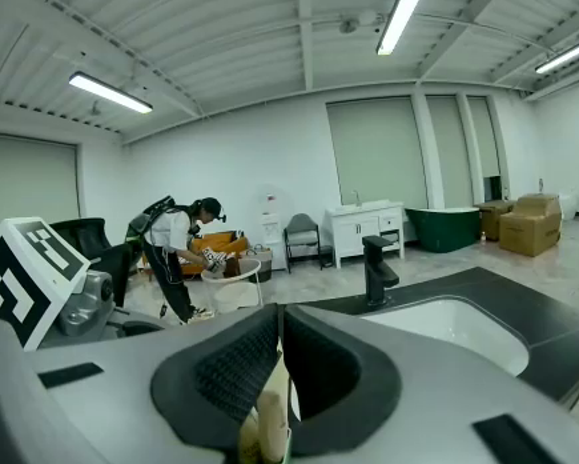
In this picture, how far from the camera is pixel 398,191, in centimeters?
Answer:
326.7 cm
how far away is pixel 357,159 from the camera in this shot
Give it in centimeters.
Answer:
321.5 cm
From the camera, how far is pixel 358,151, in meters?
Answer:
3.189 m
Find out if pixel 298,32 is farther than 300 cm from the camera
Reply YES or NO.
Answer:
NO
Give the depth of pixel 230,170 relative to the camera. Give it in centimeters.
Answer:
328.2 cm
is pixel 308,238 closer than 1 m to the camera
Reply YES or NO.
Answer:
NO
